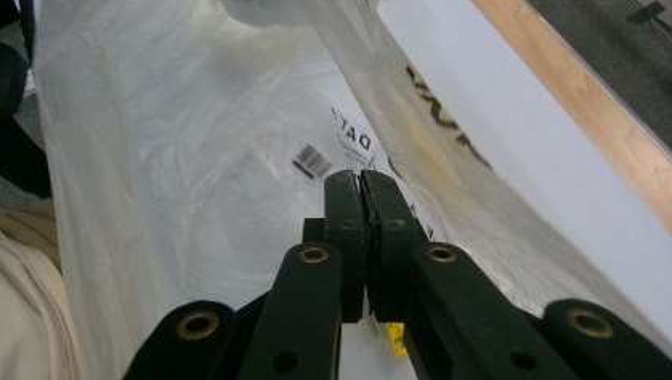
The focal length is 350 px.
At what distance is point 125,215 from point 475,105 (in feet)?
1.323

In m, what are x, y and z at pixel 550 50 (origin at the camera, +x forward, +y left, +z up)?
(0.434, -0.270, 0.176)

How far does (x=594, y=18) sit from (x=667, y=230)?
1.297 m

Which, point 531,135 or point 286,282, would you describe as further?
point 531,135

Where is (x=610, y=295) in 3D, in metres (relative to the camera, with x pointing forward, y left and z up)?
(0.331, -0.263, -0.101)

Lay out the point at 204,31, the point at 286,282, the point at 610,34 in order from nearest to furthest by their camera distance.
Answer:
the point at 286,282 < the point at 204,31 < the point at 610,34

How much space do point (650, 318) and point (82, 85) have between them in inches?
25.78

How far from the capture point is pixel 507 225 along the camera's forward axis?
0.356 metres

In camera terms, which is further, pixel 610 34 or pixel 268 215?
pixel 610 34

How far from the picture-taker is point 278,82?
41.2 cm

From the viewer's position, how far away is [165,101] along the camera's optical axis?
406 millimetres

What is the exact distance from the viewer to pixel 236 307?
336 mm

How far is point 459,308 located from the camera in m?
0.057

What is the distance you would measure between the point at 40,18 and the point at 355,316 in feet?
1.889

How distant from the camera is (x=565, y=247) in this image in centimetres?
34.7

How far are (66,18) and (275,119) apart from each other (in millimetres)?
309

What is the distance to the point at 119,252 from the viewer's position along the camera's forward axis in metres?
0.357

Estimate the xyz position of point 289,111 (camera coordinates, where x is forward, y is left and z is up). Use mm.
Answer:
(402, 54, 91)

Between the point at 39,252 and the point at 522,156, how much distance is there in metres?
0.527

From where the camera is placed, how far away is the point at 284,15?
433 millimetres

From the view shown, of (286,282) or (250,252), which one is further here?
(250,252)

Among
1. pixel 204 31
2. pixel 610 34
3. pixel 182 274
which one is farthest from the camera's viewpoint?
pixel 610 34

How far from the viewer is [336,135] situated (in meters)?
0.390
